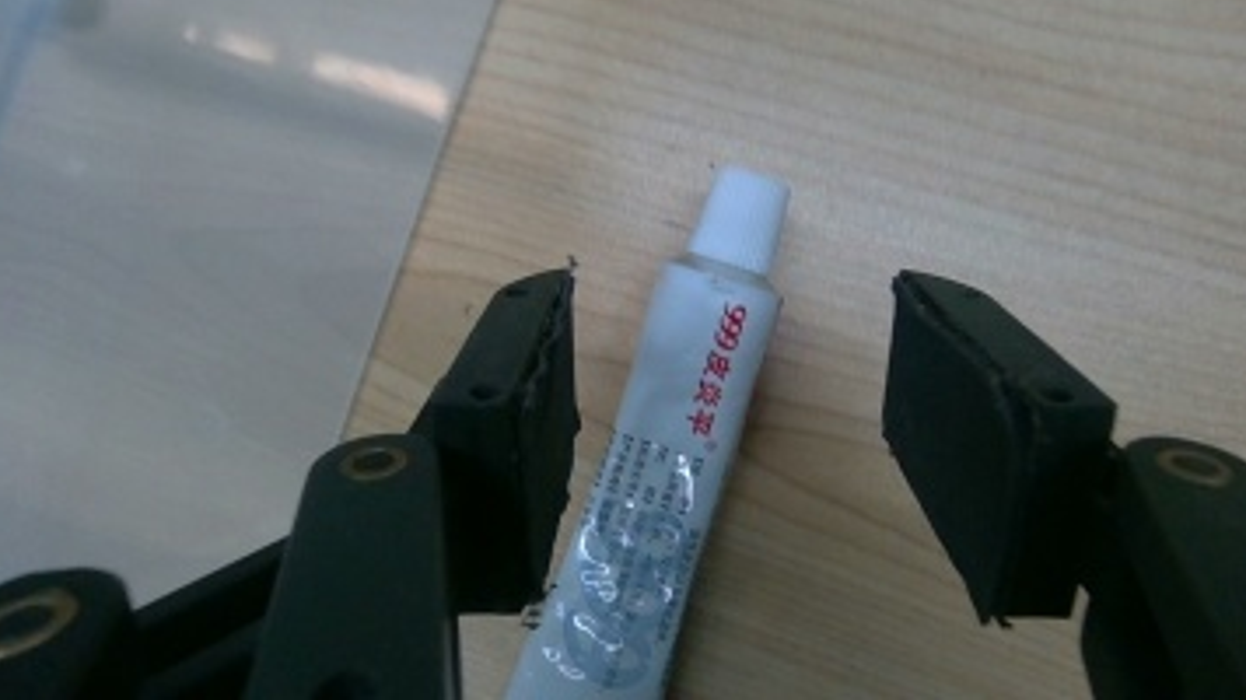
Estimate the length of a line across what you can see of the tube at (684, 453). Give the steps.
Actual size ≈ 1.9 cm
Edges: (618, 430), (727, 469)
Size in the image = √((727 − 618)² + (469 − 430)²) = 116 px
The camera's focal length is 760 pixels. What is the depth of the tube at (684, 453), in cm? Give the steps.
Depth = focal length × actual size ÷ size in the image = 760 × 1.9 ÷ 116 = 12.4 cm
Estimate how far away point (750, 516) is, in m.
0.141
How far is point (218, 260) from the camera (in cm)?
15.2
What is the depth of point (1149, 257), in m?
0.138
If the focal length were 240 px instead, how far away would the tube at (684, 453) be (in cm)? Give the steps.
Depth = focal length × actual size ÷ size in the image = 240 × 1.9 ÷ 116 = 3.9 cm
